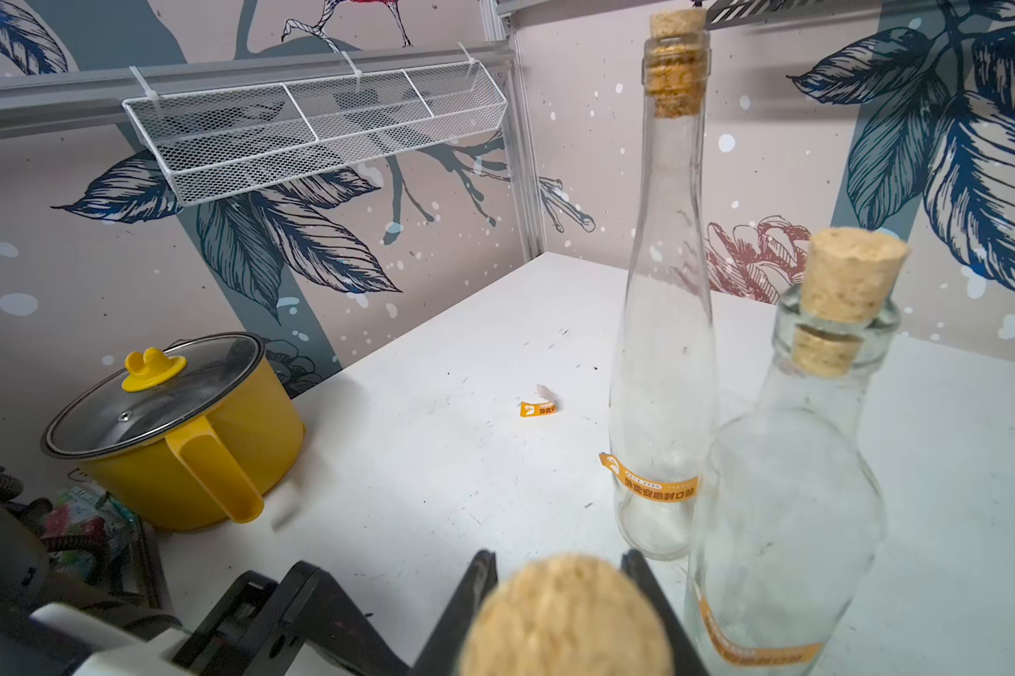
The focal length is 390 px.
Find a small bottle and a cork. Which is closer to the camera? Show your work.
Small bottle: pixel (789, 527), depth ≈ 13.4 cm
Cork: pixel (676, 62), depth ≈ 16.4 cm
Compare the depths: 13.4 < 16.4
Answer: small bottle
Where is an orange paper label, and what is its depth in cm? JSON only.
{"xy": [656, 490], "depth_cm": 26.8}
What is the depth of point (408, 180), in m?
0.66
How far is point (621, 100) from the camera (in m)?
0.64
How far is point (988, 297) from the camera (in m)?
0.46
